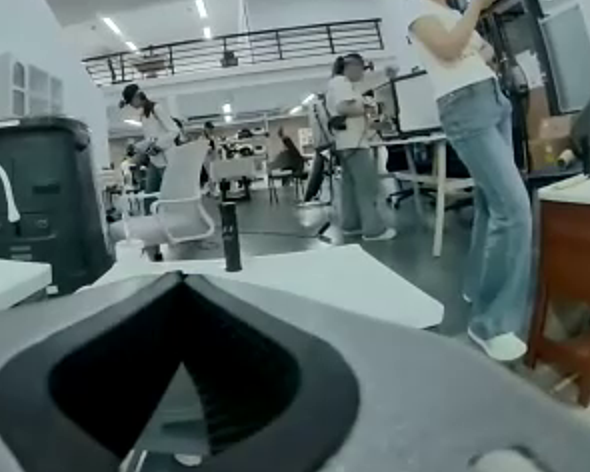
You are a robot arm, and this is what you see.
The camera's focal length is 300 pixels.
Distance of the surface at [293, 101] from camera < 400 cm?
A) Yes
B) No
B
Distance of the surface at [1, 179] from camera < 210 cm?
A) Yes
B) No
A
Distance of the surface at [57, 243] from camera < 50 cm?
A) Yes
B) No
B
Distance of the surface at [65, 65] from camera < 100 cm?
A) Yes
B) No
B
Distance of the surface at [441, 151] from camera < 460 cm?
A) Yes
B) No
A
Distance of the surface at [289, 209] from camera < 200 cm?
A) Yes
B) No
B
